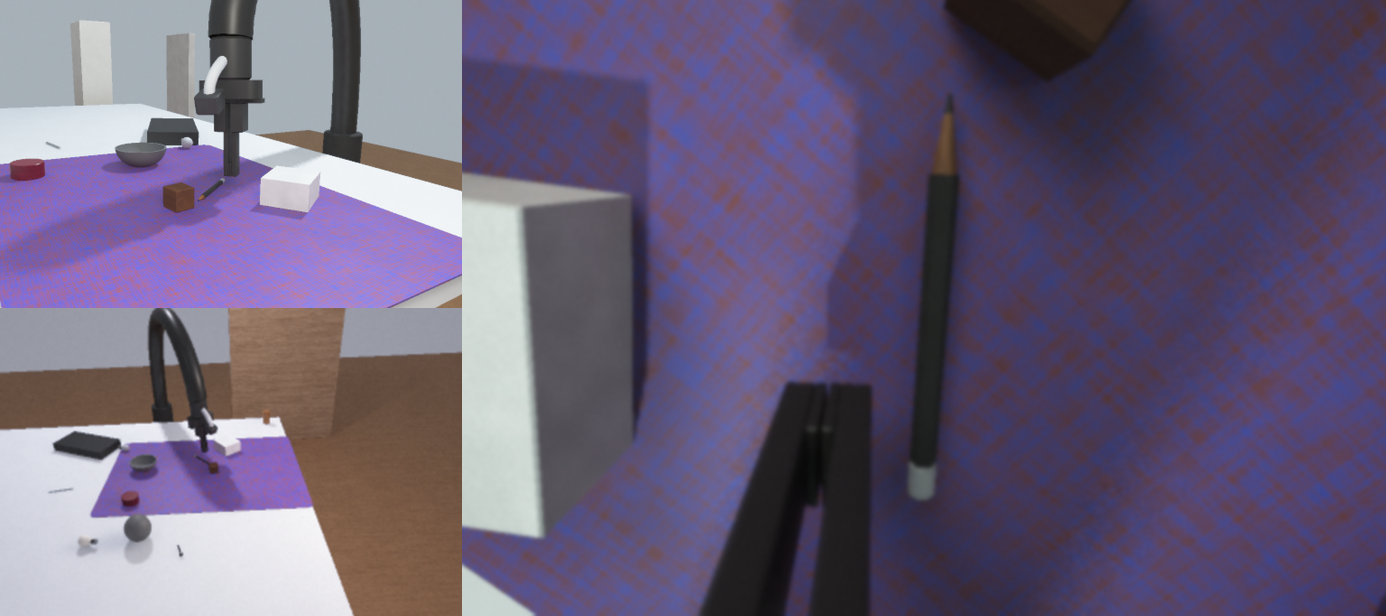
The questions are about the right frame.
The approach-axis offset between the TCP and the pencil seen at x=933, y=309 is 1.5 cm.
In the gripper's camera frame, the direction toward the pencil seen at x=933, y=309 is up.
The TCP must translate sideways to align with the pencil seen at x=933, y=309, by 2.4 cm right.
